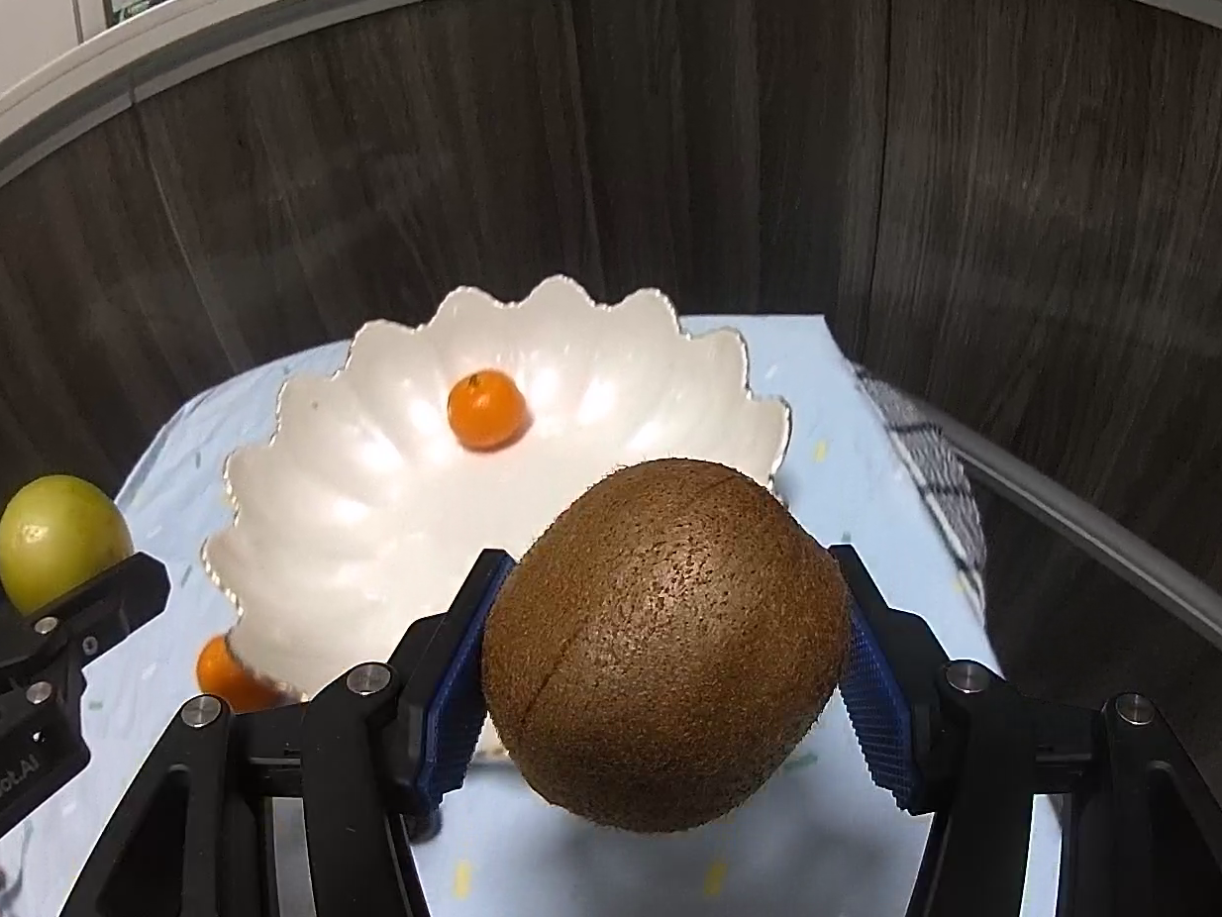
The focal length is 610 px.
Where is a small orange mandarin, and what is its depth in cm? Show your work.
Position in the image: (488, 414)
Edges: (468, 376), (503, 445)
Apparent size = sqrt((503 - 468)^2 + (445 - 376)^2) = 77 px
True size: about 4.4 cm
Depth = focal length * true size / apparent size = 610 * 4.4 / 77 = 34.9 cm
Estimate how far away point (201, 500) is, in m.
0.326
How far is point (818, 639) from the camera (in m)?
0.077
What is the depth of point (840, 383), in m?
0.365
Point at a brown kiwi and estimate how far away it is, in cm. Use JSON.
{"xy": [664, 642], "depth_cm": 7.1}
